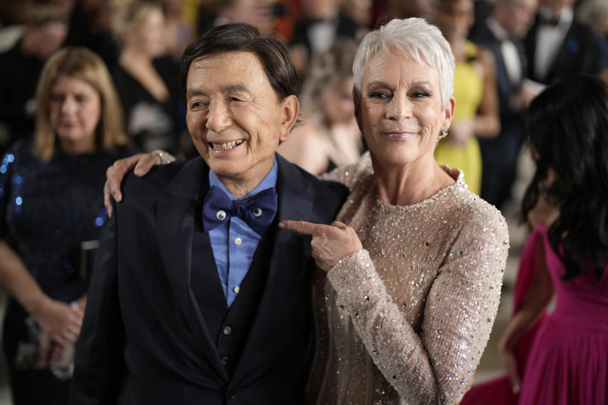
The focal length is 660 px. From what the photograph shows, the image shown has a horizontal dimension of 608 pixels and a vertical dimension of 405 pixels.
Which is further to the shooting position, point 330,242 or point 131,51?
point 131,51

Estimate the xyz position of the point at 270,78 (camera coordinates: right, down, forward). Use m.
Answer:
(-0.08, -0.30, 1.61)

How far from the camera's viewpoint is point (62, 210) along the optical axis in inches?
98.5

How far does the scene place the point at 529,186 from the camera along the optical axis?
2461mm

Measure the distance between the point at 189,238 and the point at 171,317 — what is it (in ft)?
0.64

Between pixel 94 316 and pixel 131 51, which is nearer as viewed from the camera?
pixel 94 316

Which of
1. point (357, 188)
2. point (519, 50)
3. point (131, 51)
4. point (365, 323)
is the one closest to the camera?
point (365, 323)

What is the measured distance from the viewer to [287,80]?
1.67 m

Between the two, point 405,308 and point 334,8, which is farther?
point 334,8

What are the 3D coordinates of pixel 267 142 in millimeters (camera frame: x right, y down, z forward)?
(-90, -150, 1634)

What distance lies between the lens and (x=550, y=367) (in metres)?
2.32

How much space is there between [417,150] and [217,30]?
0.57 metres

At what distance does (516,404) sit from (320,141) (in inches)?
62.4

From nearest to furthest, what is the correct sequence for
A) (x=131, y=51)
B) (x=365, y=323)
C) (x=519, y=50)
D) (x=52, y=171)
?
(x=365, y=323) → (x=52, y=171) → (x=131, y=51) → (x=519, y=50)

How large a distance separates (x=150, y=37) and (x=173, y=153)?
82 centimetres

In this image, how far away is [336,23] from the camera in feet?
20.1

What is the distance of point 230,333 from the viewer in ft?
5.24

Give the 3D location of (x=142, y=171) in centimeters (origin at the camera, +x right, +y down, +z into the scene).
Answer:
(-43, -8, 175)

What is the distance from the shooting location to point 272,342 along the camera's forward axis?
1618 mm

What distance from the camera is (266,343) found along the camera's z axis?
5.27ft

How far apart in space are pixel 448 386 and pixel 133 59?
3.56 meters

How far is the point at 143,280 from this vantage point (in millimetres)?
1616

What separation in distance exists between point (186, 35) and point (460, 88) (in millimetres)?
2840
